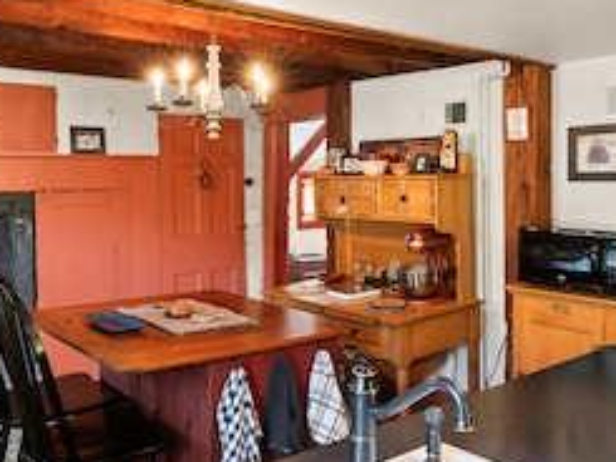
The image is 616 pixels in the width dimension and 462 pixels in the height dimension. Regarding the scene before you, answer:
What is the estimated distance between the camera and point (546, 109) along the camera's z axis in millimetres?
3707

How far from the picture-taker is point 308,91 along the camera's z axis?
499 centimetres

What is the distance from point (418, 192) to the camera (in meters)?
3.78

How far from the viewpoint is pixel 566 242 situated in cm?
328

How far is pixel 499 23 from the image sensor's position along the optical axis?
108 inches

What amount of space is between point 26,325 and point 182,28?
5.06 ft

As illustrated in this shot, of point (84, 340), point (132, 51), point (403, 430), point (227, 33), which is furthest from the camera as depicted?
point (132, 51)

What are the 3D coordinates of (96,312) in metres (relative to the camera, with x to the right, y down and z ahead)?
(-0.94, 0.35, 3.02)

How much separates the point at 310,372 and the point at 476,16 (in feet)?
5.17

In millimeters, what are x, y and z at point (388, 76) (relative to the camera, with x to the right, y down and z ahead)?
(542, -1040, 4300)

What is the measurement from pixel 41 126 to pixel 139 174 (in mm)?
723

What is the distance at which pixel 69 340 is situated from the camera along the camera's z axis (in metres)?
2.54

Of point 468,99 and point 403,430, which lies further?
point 468,99

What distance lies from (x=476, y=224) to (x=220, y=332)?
1.94 meters

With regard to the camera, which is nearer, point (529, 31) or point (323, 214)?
point (529, 31)

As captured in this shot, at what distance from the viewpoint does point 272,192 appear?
5.28m

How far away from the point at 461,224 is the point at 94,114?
2.50 metres

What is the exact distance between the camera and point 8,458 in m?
3.46

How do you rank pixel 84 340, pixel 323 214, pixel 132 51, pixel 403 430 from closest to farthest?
pixel 403 430 < pixel 84 340 < pixel 132 51 < pixel 323 214

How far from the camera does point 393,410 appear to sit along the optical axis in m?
1.23

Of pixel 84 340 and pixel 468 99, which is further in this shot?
pixel 468 99

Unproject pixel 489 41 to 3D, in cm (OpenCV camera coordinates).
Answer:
(88, -92, 309)

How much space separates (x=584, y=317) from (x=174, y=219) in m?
2.85
